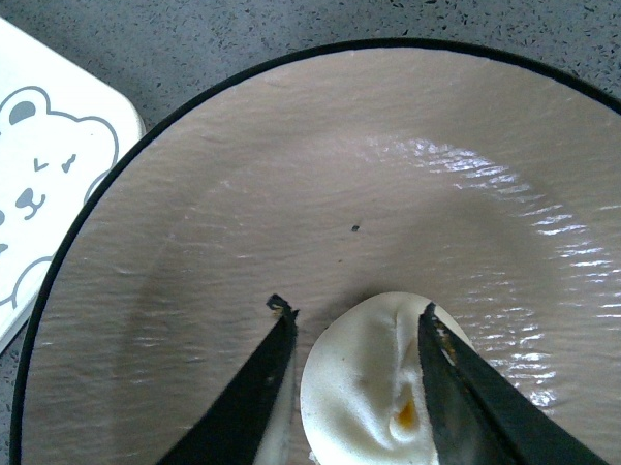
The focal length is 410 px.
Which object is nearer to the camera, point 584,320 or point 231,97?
point 584,320

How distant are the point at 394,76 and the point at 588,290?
0.303ft

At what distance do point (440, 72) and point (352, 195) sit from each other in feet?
0.166

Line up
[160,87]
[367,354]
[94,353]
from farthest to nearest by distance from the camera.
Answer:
1. [160,87]
2. [94,353]
3. [367,354]

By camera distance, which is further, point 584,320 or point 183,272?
point 183,272

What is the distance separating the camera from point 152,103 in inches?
8.77

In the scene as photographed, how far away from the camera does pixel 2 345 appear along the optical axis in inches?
7.57

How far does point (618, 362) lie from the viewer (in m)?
0.117

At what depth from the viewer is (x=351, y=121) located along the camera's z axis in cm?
14.8

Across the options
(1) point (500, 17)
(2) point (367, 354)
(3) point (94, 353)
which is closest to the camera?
(2) point (367, 354)

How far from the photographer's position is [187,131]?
5.90 inches

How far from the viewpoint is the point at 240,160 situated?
0.153 metres

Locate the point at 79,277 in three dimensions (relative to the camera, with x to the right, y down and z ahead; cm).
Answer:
(-8.0, 1.6, 14.3)

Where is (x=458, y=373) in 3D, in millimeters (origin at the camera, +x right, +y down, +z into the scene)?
(27, 26, 75)

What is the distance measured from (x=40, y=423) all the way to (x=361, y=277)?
0.115 m

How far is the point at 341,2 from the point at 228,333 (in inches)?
6.98

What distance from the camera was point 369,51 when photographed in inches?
5.55

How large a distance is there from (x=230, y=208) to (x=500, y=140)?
3.82 inches

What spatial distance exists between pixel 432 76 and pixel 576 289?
0.082 meters

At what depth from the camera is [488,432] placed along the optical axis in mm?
65

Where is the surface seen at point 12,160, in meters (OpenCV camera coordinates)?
(-0.165, -0.040, 0.229)

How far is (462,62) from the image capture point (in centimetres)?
13.5

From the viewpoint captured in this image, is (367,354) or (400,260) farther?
(400,260)
